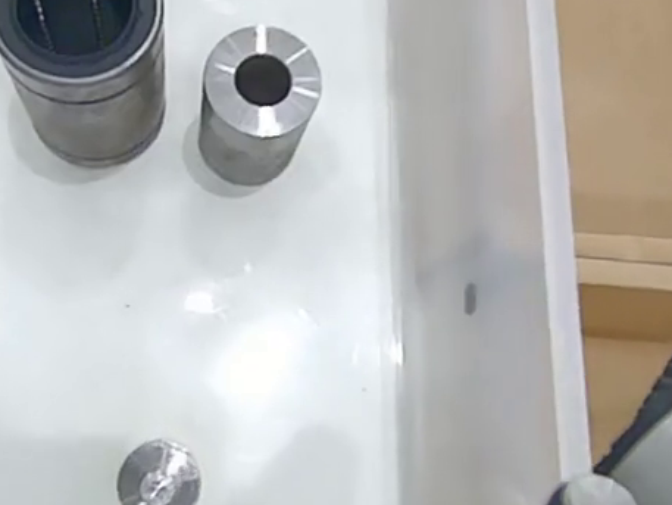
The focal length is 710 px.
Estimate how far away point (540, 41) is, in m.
0.187
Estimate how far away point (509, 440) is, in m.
0.193
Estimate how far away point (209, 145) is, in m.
0.254
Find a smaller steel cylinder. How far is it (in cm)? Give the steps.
Pixel: (258, 77)
Edges: (203, 101), (316, 109)
Apparent span = √((316 - 203)² + (109 - 101)²) = 113 px
Physical span ≈ 3.6 cm
Depth = focal length × physical span / apparent span = 710 × 3.6 / 113 = 22.6 cm
